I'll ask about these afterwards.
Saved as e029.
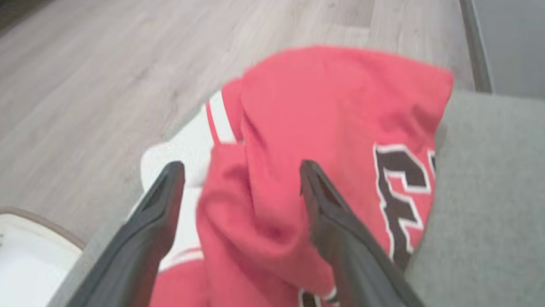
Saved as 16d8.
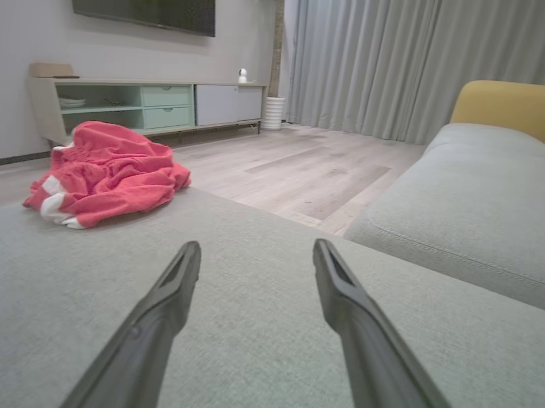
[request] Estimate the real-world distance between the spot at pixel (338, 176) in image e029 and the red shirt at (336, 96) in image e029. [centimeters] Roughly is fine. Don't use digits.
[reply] Seven centimetres.
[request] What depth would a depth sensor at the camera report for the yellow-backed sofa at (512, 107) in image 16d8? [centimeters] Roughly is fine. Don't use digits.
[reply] Two hundred seventeen centimetres.
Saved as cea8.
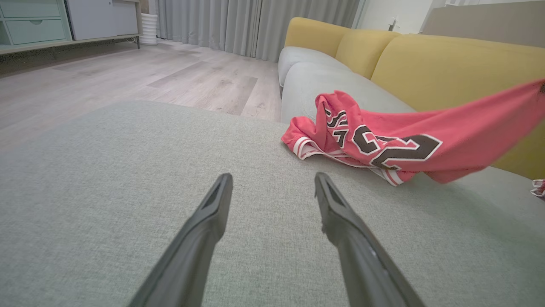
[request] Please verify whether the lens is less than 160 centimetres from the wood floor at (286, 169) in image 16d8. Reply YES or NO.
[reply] NO.
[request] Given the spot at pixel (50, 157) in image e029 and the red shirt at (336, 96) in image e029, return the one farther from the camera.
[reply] The spot at pixel (50, 157) in image e029.
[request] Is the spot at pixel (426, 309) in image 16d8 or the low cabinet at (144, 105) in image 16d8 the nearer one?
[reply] The spot at pixel (426, 309) in image 16d8.
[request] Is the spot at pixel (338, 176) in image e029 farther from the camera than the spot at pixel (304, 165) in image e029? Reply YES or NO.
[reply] YES.
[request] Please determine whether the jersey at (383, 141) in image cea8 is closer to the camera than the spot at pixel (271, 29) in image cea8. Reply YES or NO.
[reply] YES.
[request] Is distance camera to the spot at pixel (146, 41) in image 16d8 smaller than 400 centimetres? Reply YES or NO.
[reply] YES.
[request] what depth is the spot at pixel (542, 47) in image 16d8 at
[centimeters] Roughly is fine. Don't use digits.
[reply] Two hundred sixty centimetres.
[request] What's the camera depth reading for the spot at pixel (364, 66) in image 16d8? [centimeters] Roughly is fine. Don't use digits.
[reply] Three hundred forty-four centimetres.
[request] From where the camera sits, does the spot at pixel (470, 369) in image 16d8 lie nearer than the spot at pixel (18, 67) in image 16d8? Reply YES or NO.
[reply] YES.
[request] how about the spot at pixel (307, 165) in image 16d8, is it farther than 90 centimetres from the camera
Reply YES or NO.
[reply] YES.
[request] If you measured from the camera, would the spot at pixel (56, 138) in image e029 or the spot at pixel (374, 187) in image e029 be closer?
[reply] The spot at pixel (374, 187) in image e029.
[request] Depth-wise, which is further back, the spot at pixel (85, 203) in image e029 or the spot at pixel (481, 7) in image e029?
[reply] The spot at pixel (481, 7) in image e029.
